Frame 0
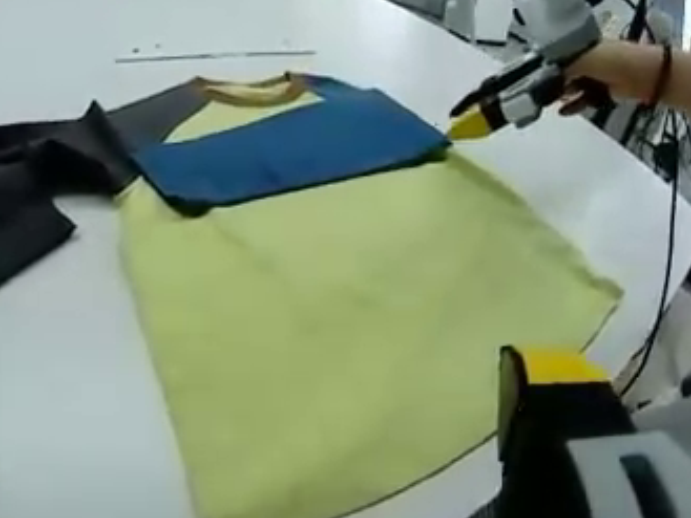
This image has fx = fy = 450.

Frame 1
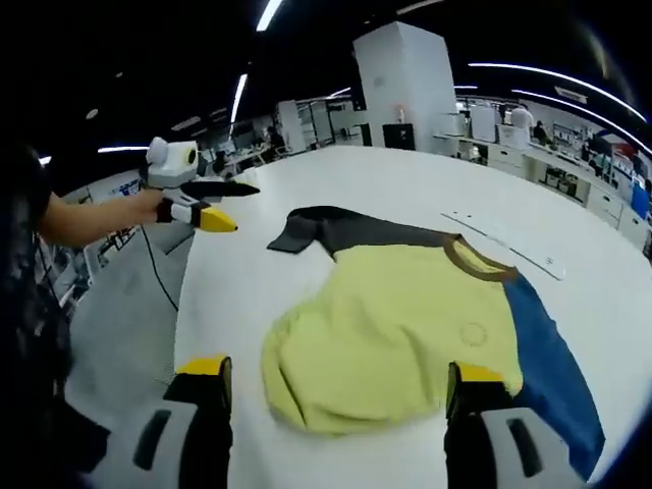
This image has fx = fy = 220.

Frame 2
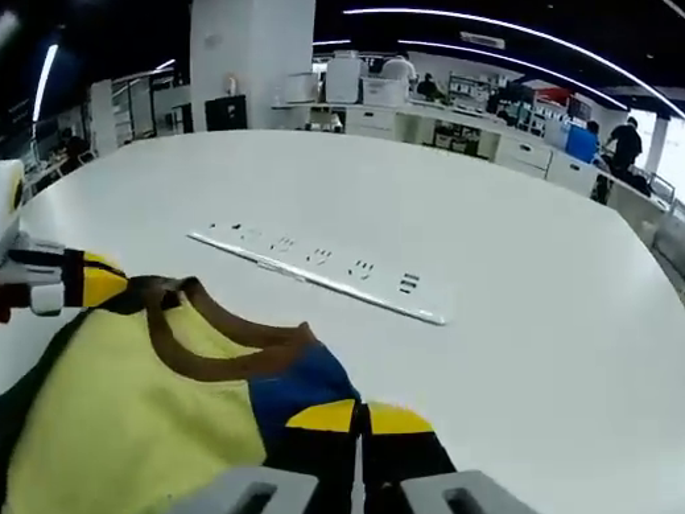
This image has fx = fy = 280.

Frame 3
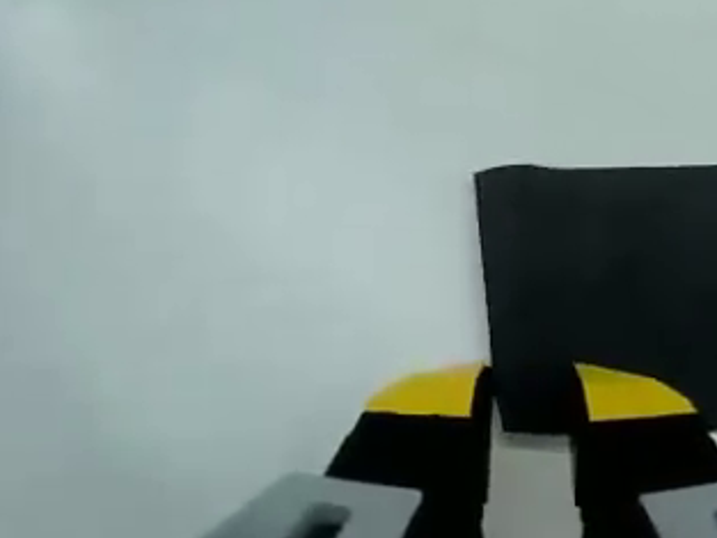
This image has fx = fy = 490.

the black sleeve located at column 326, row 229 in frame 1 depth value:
40.4cm
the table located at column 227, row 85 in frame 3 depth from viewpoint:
22.3cm
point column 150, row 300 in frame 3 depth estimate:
17.7cm
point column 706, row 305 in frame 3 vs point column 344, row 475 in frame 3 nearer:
point column 344, row 475 in frame 3
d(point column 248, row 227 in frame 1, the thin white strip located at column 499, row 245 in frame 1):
57.7cm
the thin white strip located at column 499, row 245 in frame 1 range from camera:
30.6cm
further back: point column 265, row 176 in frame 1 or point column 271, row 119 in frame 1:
point column 271, row 119 in frame 1
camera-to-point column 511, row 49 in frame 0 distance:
433.0cm
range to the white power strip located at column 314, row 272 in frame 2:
23.8cm
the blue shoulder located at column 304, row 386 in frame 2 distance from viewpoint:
12.7cm
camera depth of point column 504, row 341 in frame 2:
17.5cm
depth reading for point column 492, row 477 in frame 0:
22.8cm
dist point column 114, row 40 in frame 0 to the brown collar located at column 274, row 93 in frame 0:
27.0cm
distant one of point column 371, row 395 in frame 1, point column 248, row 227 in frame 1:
point column 248, row 227 in frame 1
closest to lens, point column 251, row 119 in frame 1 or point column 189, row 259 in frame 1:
point column 189, row 259 in frame 1
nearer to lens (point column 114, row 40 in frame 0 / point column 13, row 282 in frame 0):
point column 13, row 282 in frame 0
